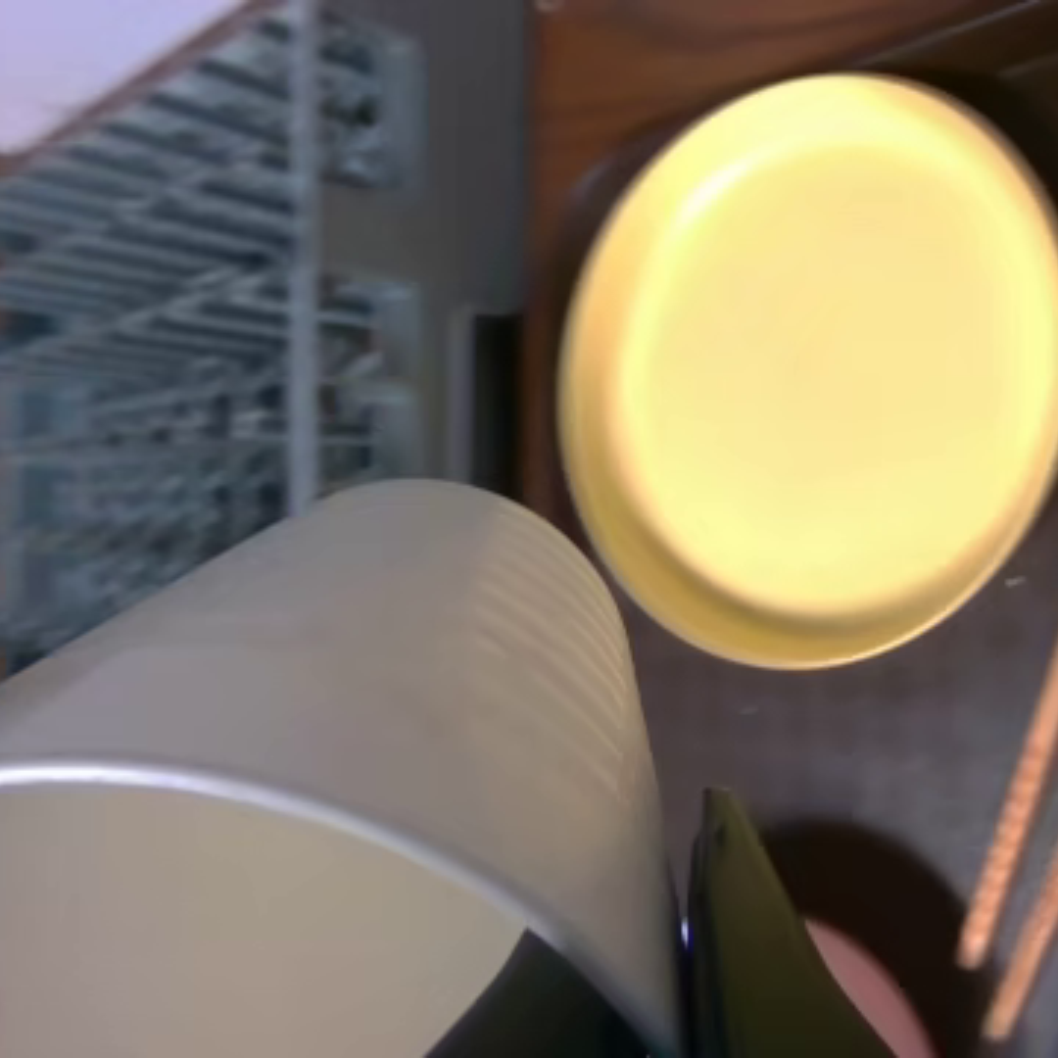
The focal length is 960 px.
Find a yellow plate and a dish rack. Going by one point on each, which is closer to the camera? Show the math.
Yellow plate: pixel (824, 321), depth ≈ 31.3 cm
Dish rack: pixel (177, 310), depth ≈ 57.2 cm
Comparison: 31.3 < 57.2
Closer: yellow plate
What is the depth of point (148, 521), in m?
0.616
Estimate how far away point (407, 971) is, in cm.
9.9
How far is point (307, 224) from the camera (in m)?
0.338
